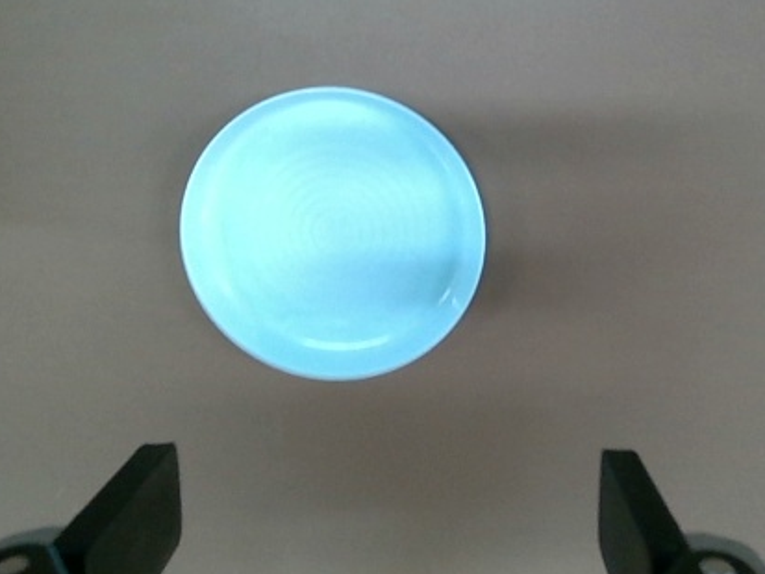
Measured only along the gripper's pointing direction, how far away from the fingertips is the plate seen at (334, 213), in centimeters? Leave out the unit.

28.9

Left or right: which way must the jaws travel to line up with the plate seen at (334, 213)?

left

